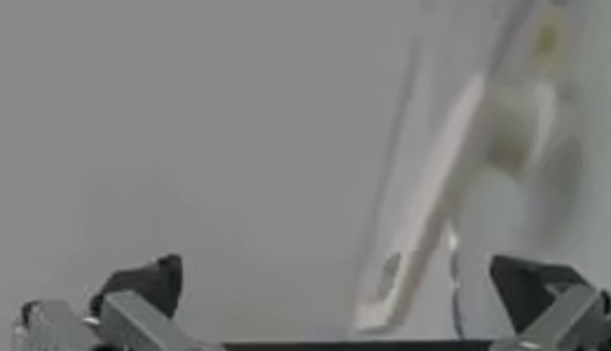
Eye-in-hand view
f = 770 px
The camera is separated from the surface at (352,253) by 753 mm.
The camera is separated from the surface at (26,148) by 699 mm.
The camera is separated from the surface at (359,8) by 729 mm.
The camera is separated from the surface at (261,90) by 724 mm.
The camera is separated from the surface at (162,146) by 717 mm.
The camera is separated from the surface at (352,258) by 754 mm.
